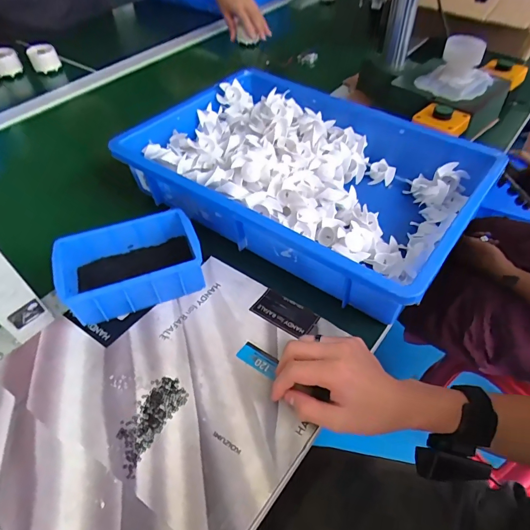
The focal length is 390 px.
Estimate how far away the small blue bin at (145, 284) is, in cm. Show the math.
Edges: (54, 286), (200, 250)
Real span ≈ 17.1 cm
Span in the image = √((200 - 54)² + (286 - 250)²) = 150 px
Depth = focal length · real span / span in the image = 390 · 17.1 / 150 = 44.5 cm
